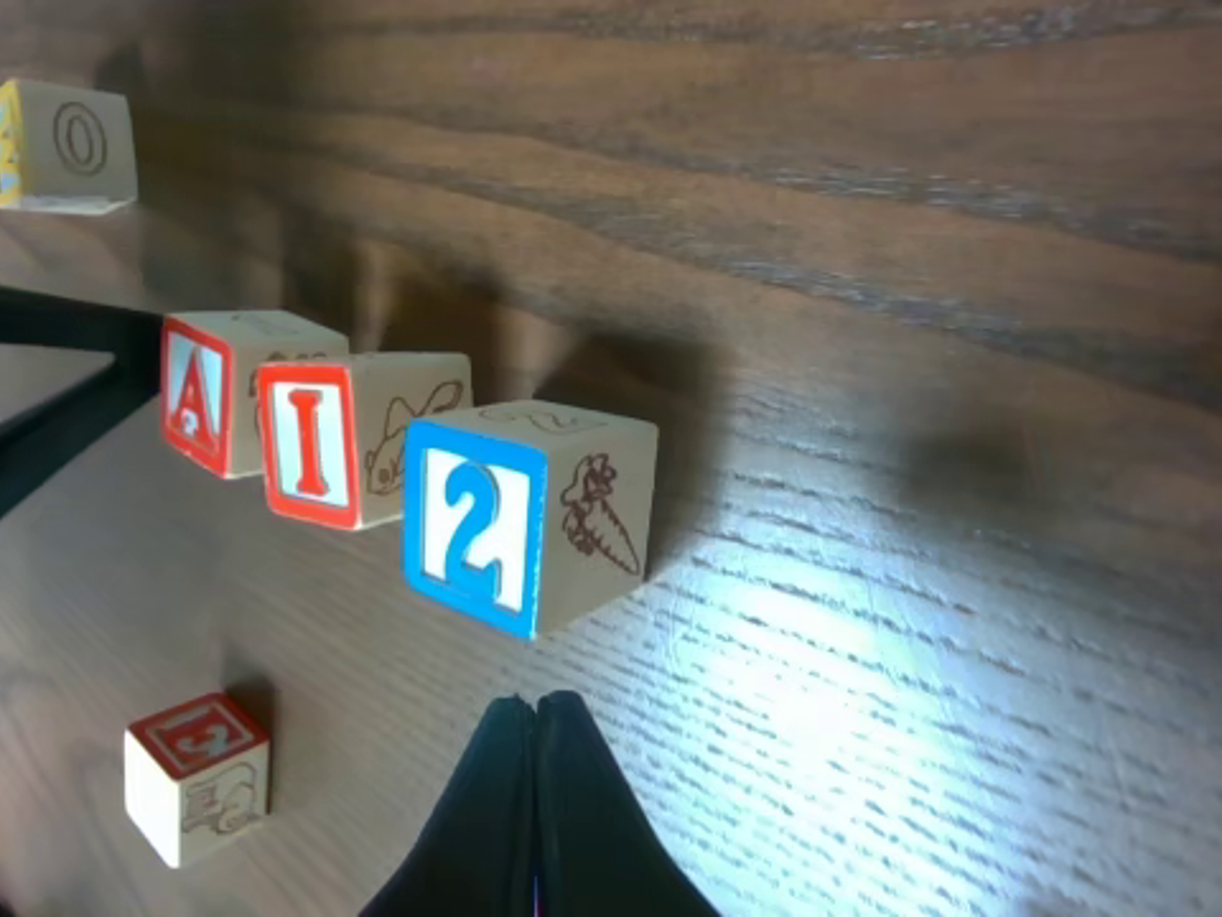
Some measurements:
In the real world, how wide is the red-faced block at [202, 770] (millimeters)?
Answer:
47 millimeters
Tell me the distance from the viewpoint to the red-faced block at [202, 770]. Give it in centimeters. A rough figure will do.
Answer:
22 centimeters
